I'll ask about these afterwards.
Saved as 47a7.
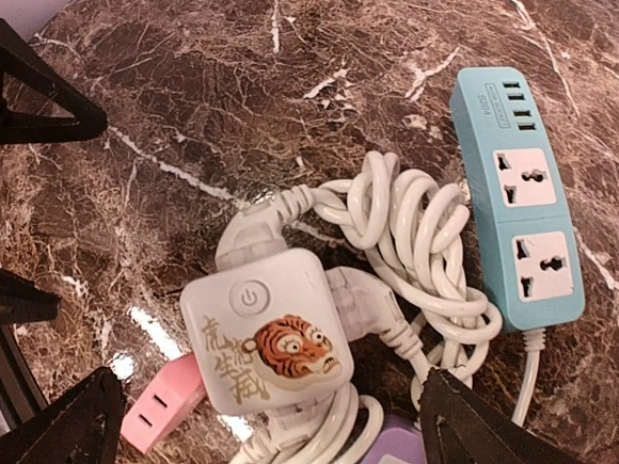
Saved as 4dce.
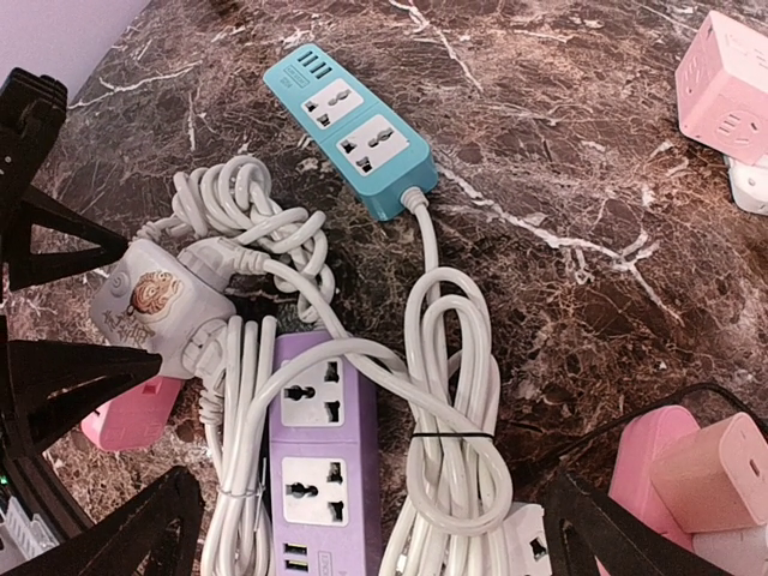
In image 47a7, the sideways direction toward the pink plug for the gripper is left.
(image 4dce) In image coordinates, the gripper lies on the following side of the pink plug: left.
